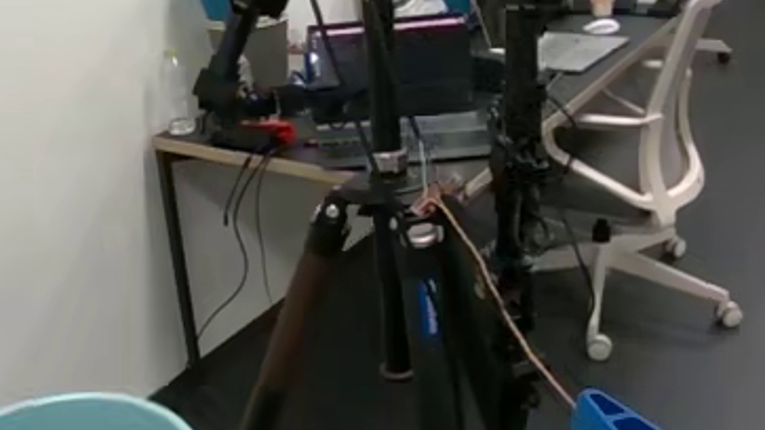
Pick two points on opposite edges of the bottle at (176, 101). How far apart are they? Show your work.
Actual size ≈ 19.8 cm
Edge pixels: (168, 51), (182, 132)
Size in the image = sqrt((182 - 168)^2 + (132 - 51)^2) = 82 px
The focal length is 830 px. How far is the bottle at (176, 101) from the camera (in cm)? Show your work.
Depth = focal length * actual size / size in the image = 830 * 19.8 / 82 = 200.4 cm
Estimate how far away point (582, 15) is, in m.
2.597
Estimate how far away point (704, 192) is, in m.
2.997
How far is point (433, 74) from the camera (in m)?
1.859
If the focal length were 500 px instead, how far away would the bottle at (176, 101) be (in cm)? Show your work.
Depth = focal length * actual size / size in the image = 500 * 19.8 / 82 = 120.7 cm
